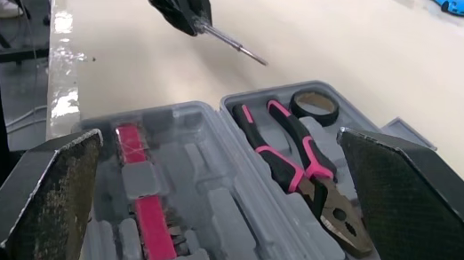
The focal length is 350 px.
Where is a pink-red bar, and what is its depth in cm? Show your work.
Position in the image: (149, 214)
Edges: (142, 233), (165, 226)
Apparent size = √((165 - 142)² + (233 - 226)²) = 24 px
Actual size ≈ 1.5 cm
Depth = focal length × actual size / apparent size = 350 × 1.5 / 24 = 21.9 cm
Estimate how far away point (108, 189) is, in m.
0.24
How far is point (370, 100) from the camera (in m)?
0.35
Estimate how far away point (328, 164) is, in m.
0.25
